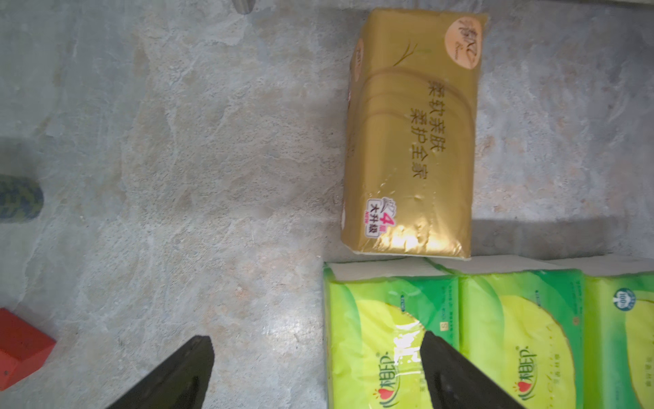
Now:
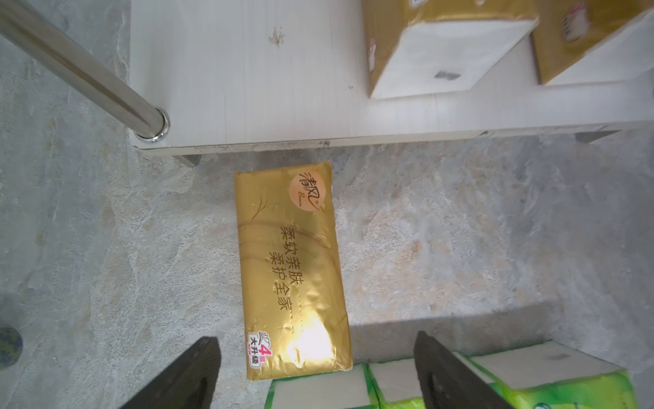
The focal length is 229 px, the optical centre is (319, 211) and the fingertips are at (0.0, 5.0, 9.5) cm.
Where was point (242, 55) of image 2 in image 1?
out of view
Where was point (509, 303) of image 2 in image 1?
[575, 213]
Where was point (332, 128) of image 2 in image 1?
out of view
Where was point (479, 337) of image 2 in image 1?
[539, 244]
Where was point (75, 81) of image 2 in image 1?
out of view
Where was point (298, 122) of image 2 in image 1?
out of view
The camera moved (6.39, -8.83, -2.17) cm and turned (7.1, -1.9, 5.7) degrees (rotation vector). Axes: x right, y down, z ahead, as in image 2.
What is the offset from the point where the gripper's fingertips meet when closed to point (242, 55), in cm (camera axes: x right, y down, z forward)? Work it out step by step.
Match in image 1: out of view, so can't triangulate
Depth: about 19.4 cm
Right of the camera: about -6.5 cm
Down from the camera: about -12.4 cm
Offset = (right, down, depth) - fingertips = (-6.5, -12.4, 19.4) - (0.0, 5.0, 9.5) = (-6.5, -17.4, 9.9) cm
Is that point where the fingertips would close? no
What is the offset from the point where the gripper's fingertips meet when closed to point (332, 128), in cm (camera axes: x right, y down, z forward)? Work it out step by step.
Match in image 1: out of view, so can't triangulate
Depth: about 19.4 cm
Right of the camera: about 1.1 cm
Down from the camera: about -6.6 cm
Offset = (right, down, depth) - fingertips = (1.1, -6.6, 19.4) - (0.0, 5.0, 9.5) = (1.1, -11.6, 9.9) cm
Is that point where the fingertips would close? no
